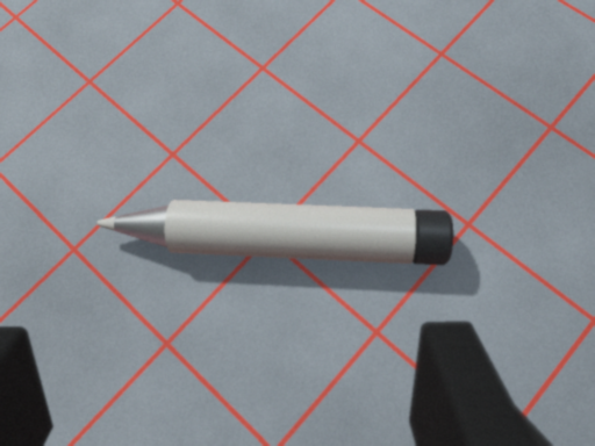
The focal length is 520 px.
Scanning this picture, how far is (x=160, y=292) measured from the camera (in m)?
0.14

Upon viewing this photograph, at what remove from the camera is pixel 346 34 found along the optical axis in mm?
166

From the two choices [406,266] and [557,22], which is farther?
[557,22]

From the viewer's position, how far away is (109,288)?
14.5cm

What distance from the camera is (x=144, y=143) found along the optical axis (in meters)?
0.16

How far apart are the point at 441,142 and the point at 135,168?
0.09 m

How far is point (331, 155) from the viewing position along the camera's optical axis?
6.03 inches

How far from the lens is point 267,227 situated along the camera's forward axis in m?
0.13

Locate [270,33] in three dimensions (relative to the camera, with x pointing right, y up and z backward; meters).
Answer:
(-0.009, 0.061, -0.168)

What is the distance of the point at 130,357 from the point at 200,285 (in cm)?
2.6

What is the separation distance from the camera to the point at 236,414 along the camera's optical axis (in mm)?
132

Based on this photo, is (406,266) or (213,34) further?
(213,34)

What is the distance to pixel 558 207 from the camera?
144mm

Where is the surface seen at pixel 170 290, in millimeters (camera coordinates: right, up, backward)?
(-35, -19, -143)

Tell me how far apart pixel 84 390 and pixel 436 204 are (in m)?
0.11

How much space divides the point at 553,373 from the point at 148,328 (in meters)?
0.10

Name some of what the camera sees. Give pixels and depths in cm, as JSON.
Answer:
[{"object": "marker", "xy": [294, 231], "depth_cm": 13.2}]
